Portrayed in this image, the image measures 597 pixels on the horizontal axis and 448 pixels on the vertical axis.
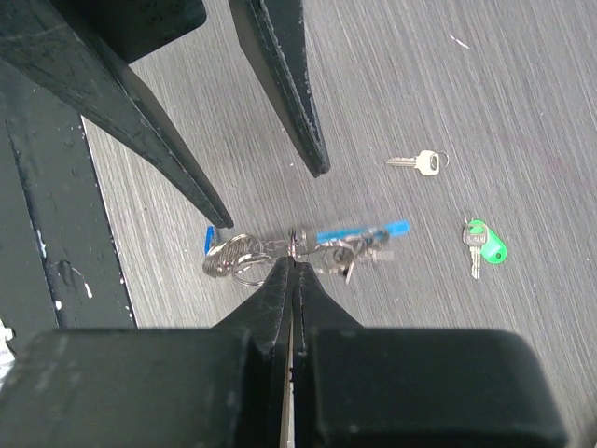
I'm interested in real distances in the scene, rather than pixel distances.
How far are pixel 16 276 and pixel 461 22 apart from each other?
481mm

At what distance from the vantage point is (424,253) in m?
0.348

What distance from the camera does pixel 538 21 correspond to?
0.376 metres

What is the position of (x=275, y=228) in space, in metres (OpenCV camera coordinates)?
(-0.022, 0.004, 0.336)

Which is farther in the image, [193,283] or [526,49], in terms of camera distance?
[526,49]

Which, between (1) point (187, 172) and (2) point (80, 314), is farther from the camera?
(2) point (80, 314)

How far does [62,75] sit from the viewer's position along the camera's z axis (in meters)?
0.094

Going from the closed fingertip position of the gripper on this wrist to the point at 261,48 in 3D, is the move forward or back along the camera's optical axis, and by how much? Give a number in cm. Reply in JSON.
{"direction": "back", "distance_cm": 3.8}

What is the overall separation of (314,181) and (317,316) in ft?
0.863

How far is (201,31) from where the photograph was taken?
343mm

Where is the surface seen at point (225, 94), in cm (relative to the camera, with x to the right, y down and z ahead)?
(-7.0, -12.0, 34.0)

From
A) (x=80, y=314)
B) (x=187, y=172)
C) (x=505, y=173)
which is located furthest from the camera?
(x=505, y=173)

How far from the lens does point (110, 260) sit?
32.1cm

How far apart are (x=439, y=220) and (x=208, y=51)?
0.893 feet

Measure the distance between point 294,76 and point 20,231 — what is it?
314mm

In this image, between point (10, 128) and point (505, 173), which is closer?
point (10, 128)

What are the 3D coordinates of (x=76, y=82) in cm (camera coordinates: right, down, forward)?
(-6.0, -3.8, 9.7)

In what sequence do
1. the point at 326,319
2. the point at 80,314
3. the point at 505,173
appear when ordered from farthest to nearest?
the point at 505,173, the point at 80,314, the point at 326,319

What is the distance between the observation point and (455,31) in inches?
14.42

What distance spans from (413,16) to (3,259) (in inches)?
17.43

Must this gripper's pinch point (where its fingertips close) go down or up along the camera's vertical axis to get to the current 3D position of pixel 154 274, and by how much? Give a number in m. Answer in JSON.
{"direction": "down", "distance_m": 0.028}

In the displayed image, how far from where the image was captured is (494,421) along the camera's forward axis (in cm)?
2.9

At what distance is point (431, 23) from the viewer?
14.34 inches

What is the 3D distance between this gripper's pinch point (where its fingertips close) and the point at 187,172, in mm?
56

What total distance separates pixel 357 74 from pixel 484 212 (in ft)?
0.600

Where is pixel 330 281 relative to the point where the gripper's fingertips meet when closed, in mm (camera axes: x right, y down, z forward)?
(31, 35, 188)

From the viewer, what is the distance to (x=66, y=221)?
1.046ft
